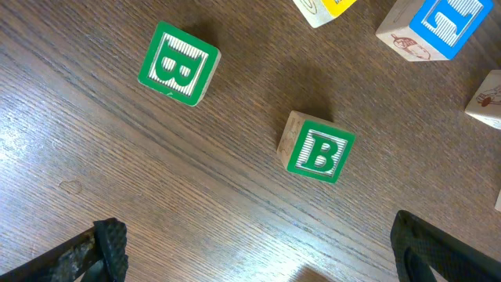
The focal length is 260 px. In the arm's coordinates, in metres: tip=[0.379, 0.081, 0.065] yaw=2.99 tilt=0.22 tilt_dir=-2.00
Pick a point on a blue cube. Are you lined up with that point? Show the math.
Blue cube: at (438, 23)
Going straight down, the gripper lands at: (242, 165)
Error right in the image ≈ 0.094 m
Error up in the image ≈ 0.083 m
Image right, in the arm's axes = (cos(yaw), sin(yaw)) = (cos(2.99), sin(2.99)) = (-0.989, 0.151)
Image up, in the arm's axes = (-sin(yaw), cos(yaw)) = (-0.151, -0.989)
Move = error right × image right + error up × image up = 0.094 × (-0.989, 0.151) + 0.083 × (-0.151, -0.989) = (-0.105, -0.068) m
Goal = tip + move = (0.379, 0.081) + (-0.105, -0.068) = (0.274, 0.013) m
Distance to move = √((-0.105)² + (-0.068)²) = 0.125 m
Lined up (within 0.02 m)? 0.125 ≥ 0.02, so no
